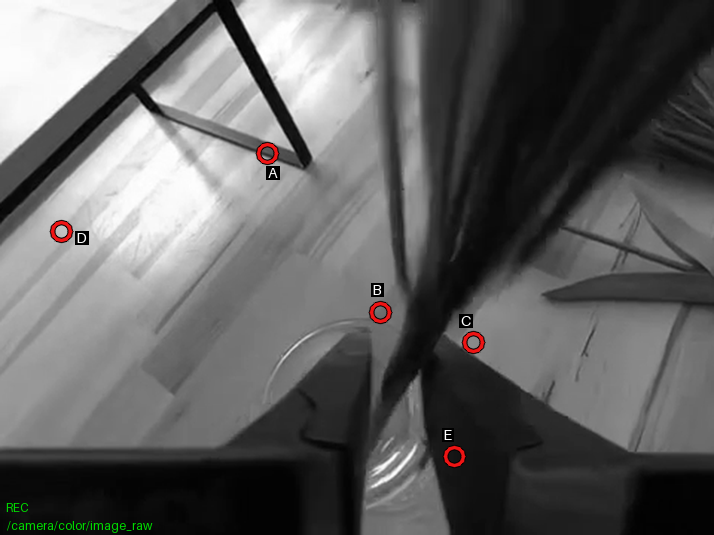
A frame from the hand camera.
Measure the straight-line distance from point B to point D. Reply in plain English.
29.3cm
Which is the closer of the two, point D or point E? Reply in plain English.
Point E is closer to the camera.
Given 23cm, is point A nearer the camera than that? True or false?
false
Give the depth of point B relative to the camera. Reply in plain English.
The camera is 28.6cm from point B.
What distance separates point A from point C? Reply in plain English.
I'd say 22.2cm.
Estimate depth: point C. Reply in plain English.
About 26.1cm from the camera.
